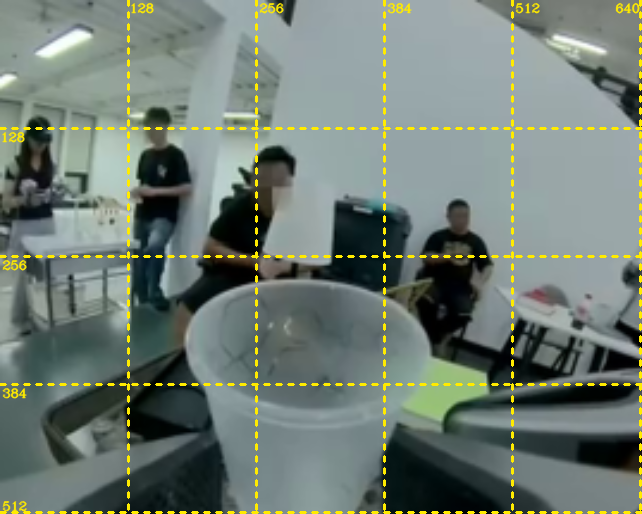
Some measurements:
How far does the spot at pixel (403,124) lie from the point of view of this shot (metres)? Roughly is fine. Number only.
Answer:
2.6
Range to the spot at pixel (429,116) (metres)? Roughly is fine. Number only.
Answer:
2.5
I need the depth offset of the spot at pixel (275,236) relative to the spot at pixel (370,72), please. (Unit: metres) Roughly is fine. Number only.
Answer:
-2.0
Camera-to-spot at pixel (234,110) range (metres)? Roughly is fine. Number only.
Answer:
4.7
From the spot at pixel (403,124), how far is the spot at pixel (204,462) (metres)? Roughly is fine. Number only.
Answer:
2.9
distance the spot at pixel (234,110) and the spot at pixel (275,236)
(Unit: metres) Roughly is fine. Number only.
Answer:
4.9
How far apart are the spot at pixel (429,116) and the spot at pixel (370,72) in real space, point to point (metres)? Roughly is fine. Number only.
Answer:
0.7
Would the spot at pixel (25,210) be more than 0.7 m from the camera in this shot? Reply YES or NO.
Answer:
YES
